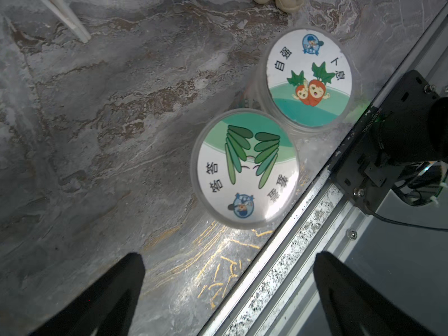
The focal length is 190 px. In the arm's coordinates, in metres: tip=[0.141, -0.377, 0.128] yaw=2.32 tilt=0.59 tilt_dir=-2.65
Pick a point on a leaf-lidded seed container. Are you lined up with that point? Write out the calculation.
Leaf-lidded seed container: at (245, 168)
Where the gripper would land: (211, 216)
Gap right in the image: about 0.017 m
Gap up in the image: about 0.047 m
Image right, in the arm's axes = (cos(yaw), sin(yaw)) = (cos(2.32), sin(2.32)) = (-0.681, 0.732)
Image up, in the arm's axes = (-sin(yaw), cos(yaw)) = (-0.732, -0.681)
Move = gap right * image right + gap up * image up = 0.017 * (-0.681, 0.732) + 0.047 * (-0.732, -0.681) = (-0.046, -0.020) m
Target = tip + move = (0.141, -0.377) + (-0.046, -0.020) = (0.095, -0.397) m
Length of the move = sqrt((-0.046)^2 + (-0.020)^2) = 0.050 m
Lined up (within 0.02 m)? 0.050 >= 0.02, so no
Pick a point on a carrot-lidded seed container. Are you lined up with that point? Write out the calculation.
Carrot-lidded seed container: at (309, 77)
Where the gripper would land: (211, 216)
Gap right in the image: about 0.069 m
Gap up in the image: about 0.114 m
Image right, in the arm's axes = (cos(yaw), sin(yaw)) = (cos(2.32), sin(2.32)) = (-0.681, 0.732)
Image up, in the arm's axes = (-sin(yaw), cos(yaw)) = (-0.732, -0.681)
Move = gap right * image right + gap up * image up = 0.069 * (-0.681, 0.732) + 0.114 * (-0.732, -0.681) = (-0.130, -0.027) m
Target = tip + move = (0.141, -0.377) + (-0.130, -0.027) = (0.011, -0.404) m
Length of the move = sqrt((-0.130)^2 + (-0.027)^2) = 0.133 m
Lined up (within 0.02 m)? 0.133 >= 0.02, so no
